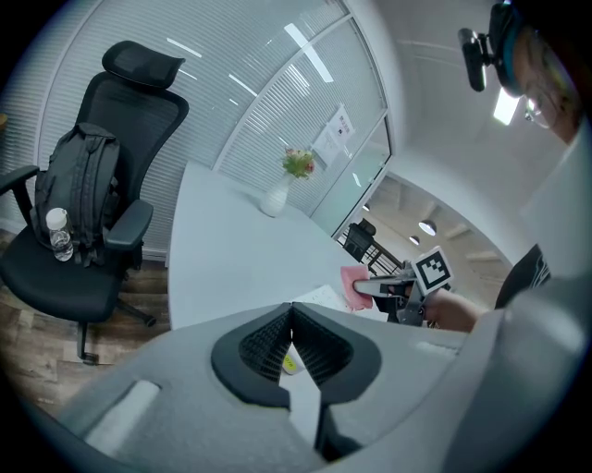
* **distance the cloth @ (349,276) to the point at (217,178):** 74 centimeters
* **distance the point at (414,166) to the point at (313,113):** 216 centimeters
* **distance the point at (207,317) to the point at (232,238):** 19 centimeters
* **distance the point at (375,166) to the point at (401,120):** 89 centimeters
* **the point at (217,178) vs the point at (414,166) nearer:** the point at (217,178)
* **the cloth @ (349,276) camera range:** 30 centimeters
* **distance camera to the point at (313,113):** 85 centimeters
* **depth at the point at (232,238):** 30 centimeters
